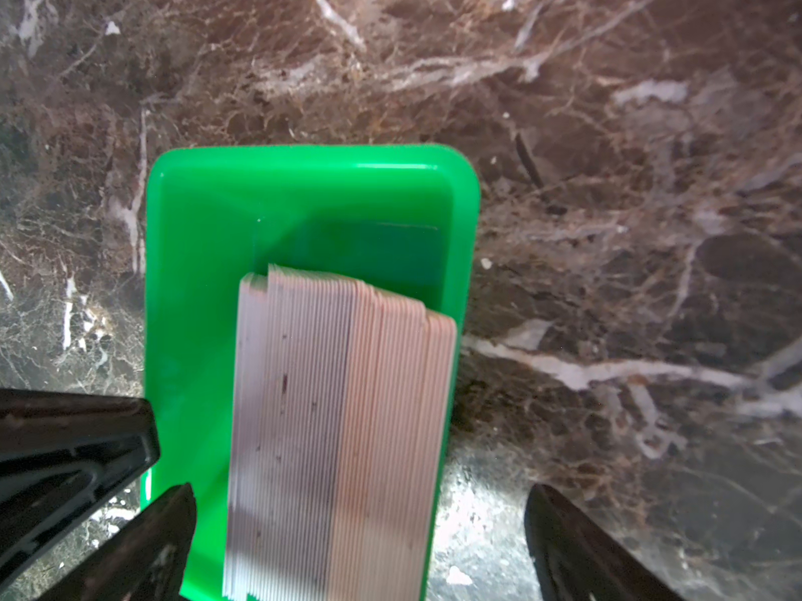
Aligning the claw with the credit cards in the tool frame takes 0.4cm left and 3.2cm up.
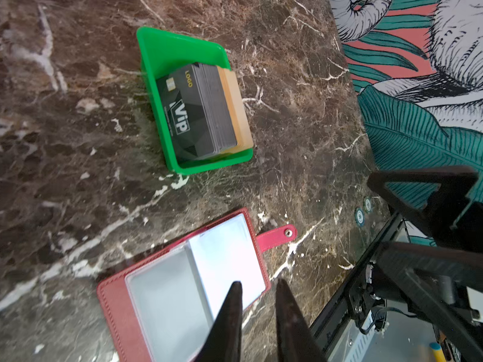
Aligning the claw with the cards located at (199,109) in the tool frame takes 5.4cm left and 5.1cm up.
